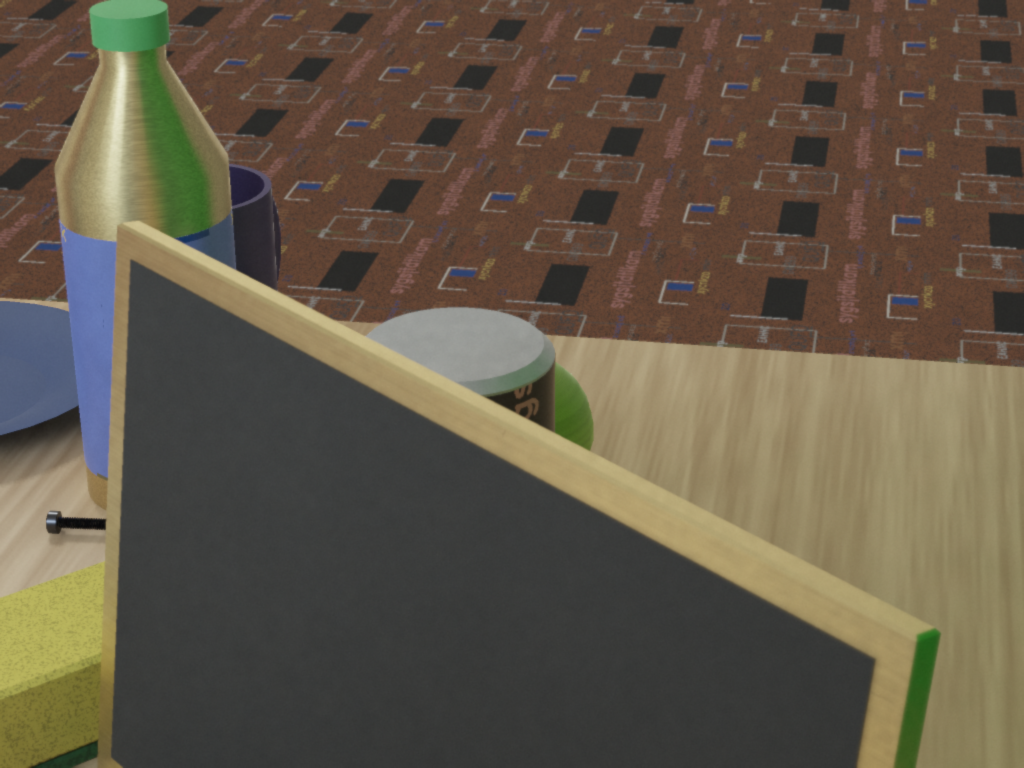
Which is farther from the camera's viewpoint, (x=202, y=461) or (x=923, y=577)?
(x=923, y=577)

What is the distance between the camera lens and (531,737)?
532 millimetres

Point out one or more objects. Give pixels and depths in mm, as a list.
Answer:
- bolt (71, 523): 876 mm

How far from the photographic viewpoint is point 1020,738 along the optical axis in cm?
74.3

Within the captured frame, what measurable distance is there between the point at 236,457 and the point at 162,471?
43 millimetres

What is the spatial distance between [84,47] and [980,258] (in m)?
2.104

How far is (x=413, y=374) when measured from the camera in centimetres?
54.8

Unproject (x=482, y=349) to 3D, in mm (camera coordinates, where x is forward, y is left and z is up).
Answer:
(776, 11, 13)

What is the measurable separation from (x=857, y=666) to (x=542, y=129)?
3710mm

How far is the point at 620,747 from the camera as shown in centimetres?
50.7

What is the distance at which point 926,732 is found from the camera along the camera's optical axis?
2.451 ft

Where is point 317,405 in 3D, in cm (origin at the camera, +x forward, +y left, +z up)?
(58.0, 5.3, -0.6)

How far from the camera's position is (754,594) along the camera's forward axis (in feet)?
1.527

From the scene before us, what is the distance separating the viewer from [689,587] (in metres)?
0.480

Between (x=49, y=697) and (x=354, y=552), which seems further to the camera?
(x=49, y=697)

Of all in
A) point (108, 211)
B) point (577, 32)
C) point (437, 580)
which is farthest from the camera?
point (577, 32)

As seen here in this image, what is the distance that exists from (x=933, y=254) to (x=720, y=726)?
3124 mm

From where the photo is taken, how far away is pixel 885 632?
0.439m
